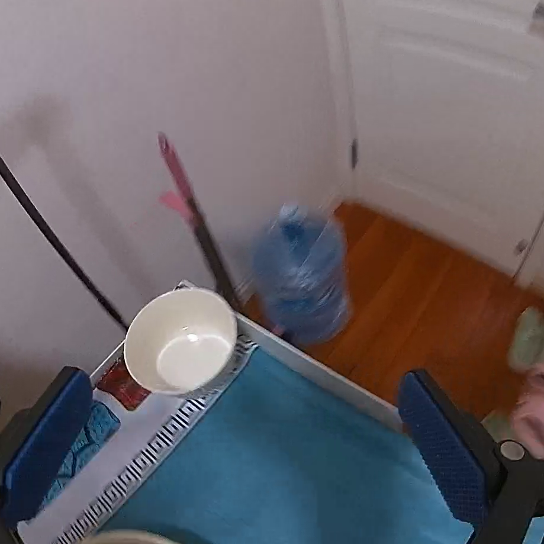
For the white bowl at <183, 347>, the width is 4.6in.
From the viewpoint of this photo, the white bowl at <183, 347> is 14.4in away.
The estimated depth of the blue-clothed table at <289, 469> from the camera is 11.0in.
